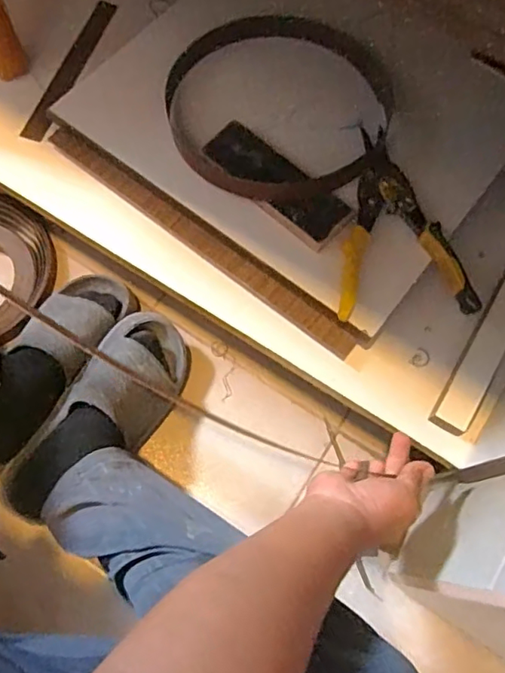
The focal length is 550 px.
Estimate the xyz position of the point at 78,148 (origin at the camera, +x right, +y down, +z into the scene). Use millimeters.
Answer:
(-208, -224, 654)

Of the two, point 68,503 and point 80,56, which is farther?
point 80,56

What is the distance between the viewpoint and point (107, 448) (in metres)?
0.579

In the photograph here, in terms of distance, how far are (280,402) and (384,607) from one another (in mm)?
273

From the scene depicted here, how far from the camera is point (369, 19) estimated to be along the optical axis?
70.4cm

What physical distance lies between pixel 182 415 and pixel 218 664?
0.449 m

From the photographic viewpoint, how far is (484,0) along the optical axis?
666 millimetres

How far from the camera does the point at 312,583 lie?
1.135 ft

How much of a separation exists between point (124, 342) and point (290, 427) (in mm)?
243

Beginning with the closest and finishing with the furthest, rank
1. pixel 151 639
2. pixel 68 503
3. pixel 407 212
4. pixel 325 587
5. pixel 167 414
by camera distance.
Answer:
pixel 151 639, pixel 325 587, pixel 68 503, pixel 407 212, pixel 167 414

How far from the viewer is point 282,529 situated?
1.327ft

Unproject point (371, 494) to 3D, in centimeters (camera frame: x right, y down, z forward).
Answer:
(10.0, 13.4, 46.0)

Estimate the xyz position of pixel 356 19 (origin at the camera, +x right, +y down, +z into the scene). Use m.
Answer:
(0.130, -0.399, 0.704)

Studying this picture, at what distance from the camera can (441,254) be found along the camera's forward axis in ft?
1.936

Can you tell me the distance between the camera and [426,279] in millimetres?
602

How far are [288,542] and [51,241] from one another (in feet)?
1.871

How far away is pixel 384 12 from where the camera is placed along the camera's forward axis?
701mm

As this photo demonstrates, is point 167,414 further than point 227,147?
Yes

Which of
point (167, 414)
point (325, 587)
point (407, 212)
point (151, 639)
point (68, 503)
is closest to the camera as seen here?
point (151, 639)

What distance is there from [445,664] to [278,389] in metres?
0.375

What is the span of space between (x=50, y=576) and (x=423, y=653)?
0.445m

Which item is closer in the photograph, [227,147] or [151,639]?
[151,639]

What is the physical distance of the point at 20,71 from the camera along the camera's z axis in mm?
727
